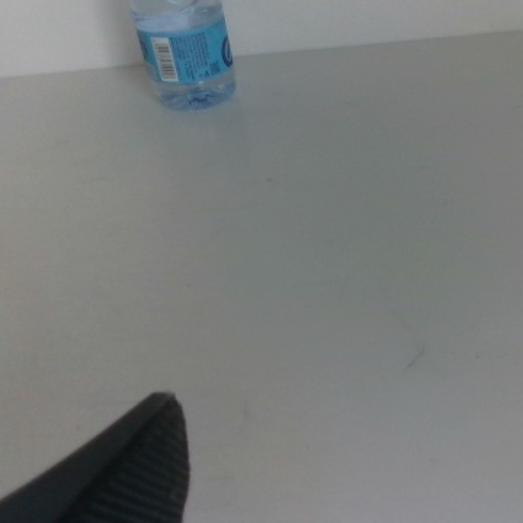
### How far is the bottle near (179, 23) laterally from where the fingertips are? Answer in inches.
left: 5.3in

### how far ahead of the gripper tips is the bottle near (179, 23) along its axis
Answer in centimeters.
41.2cm

